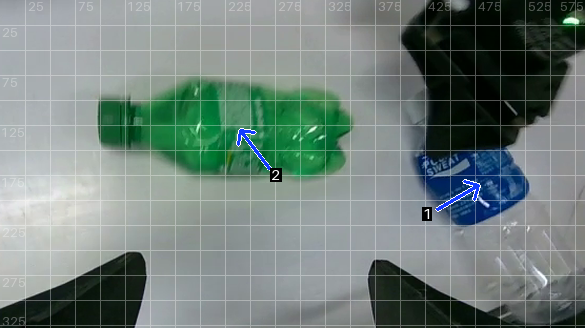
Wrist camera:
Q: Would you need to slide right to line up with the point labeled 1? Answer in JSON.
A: {"answer": true}
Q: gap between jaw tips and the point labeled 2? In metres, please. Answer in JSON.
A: {"answer_m": 0.126}
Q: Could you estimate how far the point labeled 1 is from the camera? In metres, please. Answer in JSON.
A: {"answer_m": 0.314}
